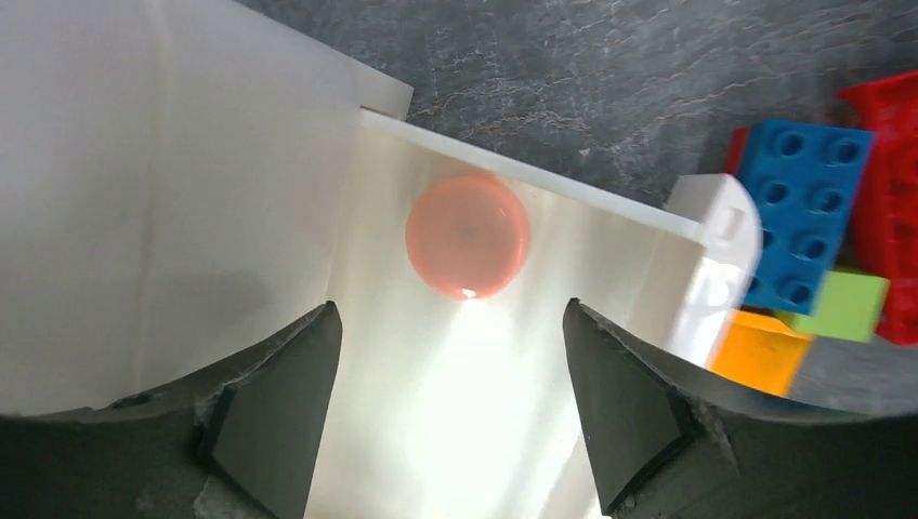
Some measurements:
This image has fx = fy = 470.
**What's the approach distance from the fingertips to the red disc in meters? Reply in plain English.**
The approach depth from the fingertips to the red disc is about 0.060 metres.

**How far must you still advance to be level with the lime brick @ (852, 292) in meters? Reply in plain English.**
The along-axis distance from the fingertips to the lime brick @ (852, 292) works out to 0.016 metres.

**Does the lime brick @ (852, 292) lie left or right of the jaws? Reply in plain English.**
The lime brick @ (852, 292) lies to the gripper's right.

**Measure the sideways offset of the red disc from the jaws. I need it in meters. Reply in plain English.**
In the left-right direction, the red disc is displaced from the claw by 0.006 metres right.

